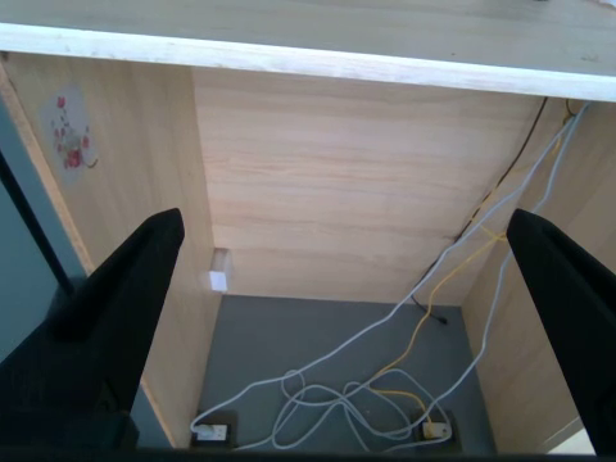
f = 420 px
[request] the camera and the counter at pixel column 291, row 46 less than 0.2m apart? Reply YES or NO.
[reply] NO
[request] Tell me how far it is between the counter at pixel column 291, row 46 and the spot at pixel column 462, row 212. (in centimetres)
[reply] 88.6cm
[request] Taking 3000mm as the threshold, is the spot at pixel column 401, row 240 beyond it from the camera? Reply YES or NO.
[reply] NO
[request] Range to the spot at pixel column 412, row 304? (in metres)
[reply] 1.314m
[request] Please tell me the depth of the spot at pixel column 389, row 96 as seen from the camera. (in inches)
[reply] 33.8in
